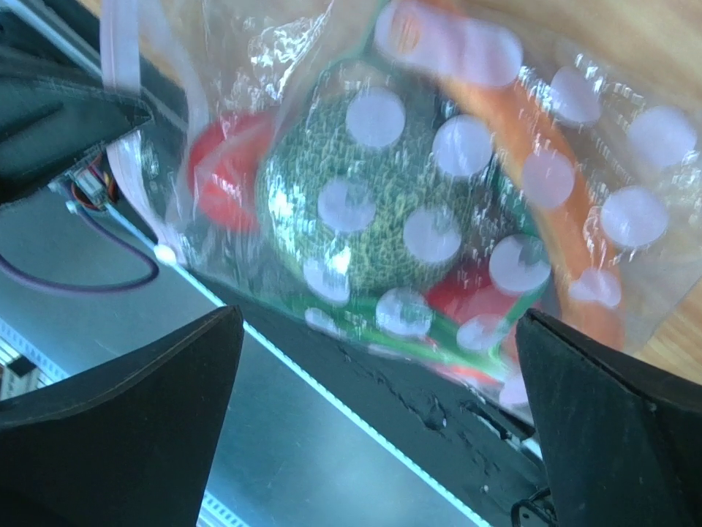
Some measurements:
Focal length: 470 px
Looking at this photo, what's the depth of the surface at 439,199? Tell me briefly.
The z-distance from the camera to the surface at 439,199 is 21.6 cm.
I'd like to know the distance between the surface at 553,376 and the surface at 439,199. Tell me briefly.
Taking depth into account, the surface at 553,376 and the surface at 439,199 are 11.8 cm apart.
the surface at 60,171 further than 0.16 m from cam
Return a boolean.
true
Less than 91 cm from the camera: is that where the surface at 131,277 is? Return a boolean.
true
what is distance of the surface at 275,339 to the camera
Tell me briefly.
Relative to the camera, the surface at 275,339 sits at a depth of 45.3 cm.
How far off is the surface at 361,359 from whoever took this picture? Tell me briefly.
Along the camera's viewing axis, the surface at 361,359 is 41.8 cm out.
